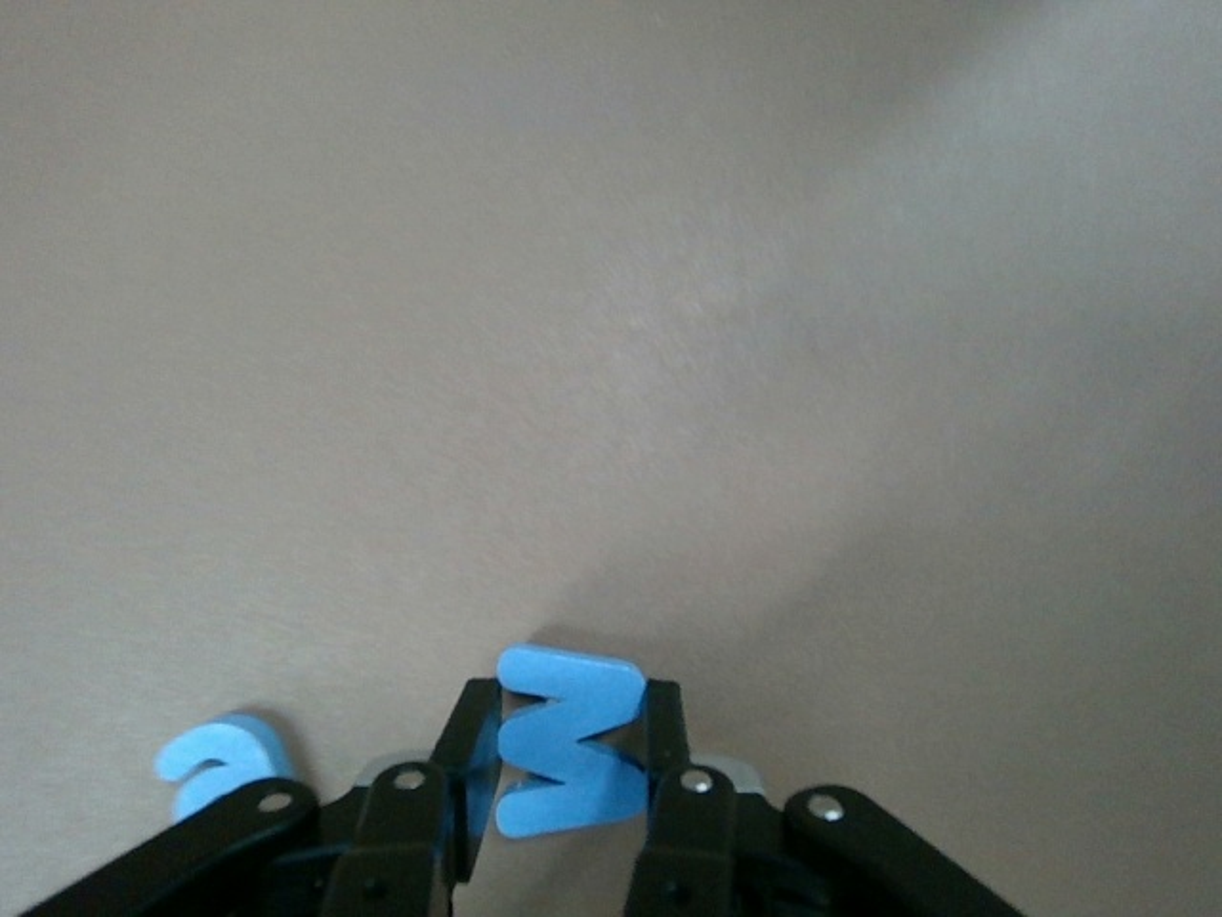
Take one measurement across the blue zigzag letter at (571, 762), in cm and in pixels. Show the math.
Physical size ~ 3.6 cm
Edges: (571, 652), (571, 828)
Size in the image = 828 - 652 = 176 px
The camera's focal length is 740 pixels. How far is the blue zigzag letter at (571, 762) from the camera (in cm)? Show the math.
Depth = focal length * physical size / size in the image = 740 * 3.6 / 176 = 15.1 cm
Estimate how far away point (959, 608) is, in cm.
16.6
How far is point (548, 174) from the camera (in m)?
0.175
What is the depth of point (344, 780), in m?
0.163
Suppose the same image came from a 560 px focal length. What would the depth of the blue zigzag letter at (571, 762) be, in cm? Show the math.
Depth = focal length * physical size / size in the image = 560 * 3.6 / 176 = 11.5 cm
